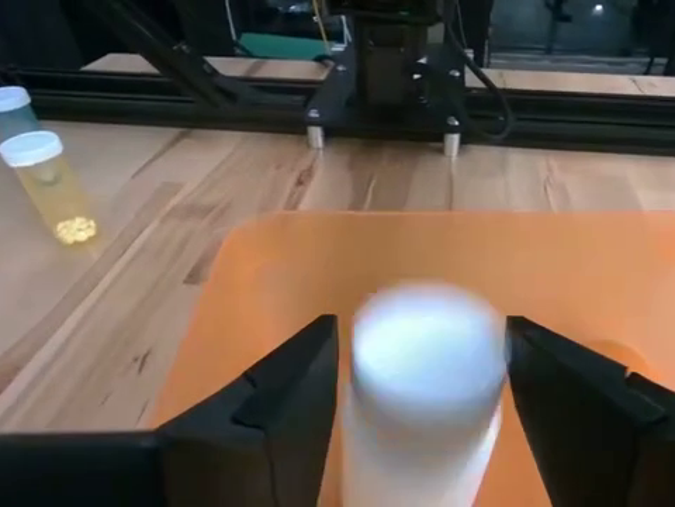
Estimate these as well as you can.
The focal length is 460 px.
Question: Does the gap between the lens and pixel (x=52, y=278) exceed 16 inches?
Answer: no

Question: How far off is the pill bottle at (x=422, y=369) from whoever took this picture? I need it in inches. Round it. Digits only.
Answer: 4

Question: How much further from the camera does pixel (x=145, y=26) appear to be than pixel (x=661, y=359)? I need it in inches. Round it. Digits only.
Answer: 7

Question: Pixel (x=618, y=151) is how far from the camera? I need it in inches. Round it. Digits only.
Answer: 13

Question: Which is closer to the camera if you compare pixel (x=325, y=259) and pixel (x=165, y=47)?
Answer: pixel (x=325, y=259)

